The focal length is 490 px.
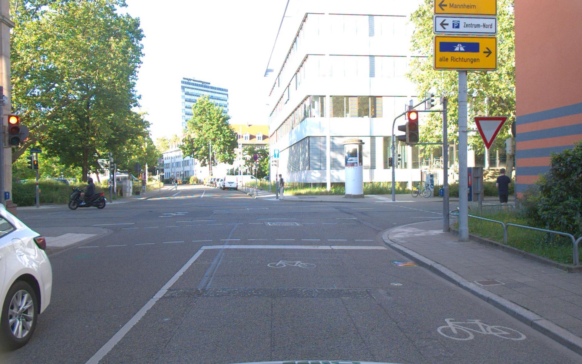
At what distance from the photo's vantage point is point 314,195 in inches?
1541

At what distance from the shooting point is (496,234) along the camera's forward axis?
10.8m

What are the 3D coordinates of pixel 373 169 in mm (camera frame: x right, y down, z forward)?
(7575, -873, 47802)

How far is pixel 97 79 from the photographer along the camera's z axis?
1301 inches

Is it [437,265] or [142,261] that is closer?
[437,265]

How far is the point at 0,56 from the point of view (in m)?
14.0

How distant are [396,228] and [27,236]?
1168 centimetres

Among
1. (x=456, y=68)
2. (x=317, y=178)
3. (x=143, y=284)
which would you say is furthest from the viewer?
(x=317, y=178)

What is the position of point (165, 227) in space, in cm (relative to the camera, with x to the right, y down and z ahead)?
(-438, 153, 1645)

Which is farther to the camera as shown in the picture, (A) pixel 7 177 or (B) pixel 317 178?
(B) pixel 317 178

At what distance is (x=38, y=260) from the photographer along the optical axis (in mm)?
4963

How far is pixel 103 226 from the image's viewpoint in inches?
686

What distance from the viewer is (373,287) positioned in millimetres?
7272

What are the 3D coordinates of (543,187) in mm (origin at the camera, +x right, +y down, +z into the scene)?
(4890, 155, 9677)

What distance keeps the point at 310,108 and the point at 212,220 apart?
30.5 meters

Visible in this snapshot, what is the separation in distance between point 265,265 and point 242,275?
91 cm

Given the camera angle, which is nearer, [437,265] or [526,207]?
[437,265]

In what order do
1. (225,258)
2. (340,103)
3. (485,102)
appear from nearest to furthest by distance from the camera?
(225,258) < (485,102) < (340,103)

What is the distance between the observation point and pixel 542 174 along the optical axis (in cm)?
976

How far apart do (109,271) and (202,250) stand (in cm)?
248

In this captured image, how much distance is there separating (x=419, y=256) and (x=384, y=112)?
39542 mm

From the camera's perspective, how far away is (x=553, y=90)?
50.4ft

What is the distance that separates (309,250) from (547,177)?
5009mm
